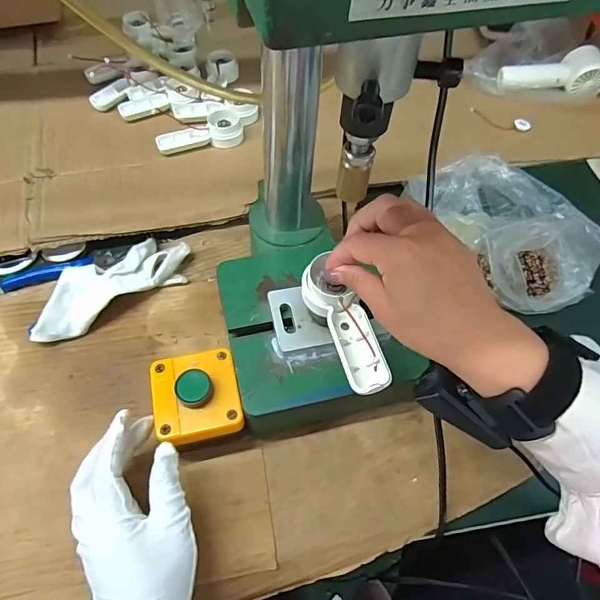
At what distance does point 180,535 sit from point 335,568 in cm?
13.0

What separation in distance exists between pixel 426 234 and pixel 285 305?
152mm

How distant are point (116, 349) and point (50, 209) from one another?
0.657ft

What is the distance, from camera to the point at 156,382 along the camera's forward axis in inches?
13.87

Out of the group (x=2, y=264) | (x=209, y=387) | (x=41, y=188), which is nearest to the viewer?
(x=209, y=387)

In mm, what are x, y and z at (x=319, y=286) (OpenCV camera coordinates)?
(15, -10, 332)

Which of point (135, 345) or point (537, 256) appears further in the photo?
point (537, 256)

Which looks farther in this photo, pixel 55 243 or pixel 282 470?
pixel 55 243

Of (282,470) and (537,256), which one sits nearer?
(282,470)

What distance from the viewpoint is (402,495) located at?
1.212 feet

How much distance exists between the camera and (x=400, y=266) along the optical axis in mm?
265

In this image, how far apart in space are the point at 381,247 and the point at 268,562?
0.847 ft

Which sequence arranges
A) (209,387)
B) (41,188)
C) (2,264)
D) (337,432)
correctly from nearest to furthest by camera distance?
(209,387) → (337,432) → (2,264) → (41,188)

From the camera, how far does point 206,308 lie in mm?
453

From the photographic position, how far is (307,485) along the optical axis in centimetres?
37.1

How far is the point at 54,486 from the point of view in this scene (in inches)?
14.32

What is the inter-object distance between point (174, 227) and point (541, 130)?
54.6cm

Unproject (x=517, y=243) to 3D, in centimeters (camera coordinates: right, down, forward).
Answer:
(21.5, -5.6, 43.5)

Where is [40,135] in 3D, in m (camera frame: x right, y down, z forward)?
(-0.344, -0.218, 0.572)

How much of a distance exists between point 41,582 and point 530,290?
0.52m

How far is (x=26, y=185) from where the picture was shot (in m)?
0.52

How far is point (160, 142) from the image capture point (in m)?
0.55

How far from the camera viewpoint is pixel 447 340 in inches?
10.23
